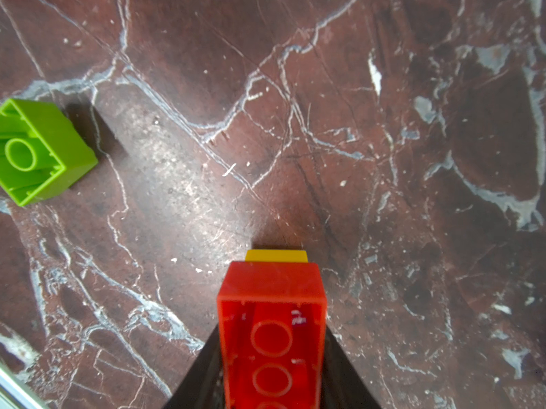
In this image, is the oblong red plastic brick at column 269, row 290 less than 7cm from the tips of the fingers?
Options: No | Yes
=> Yes
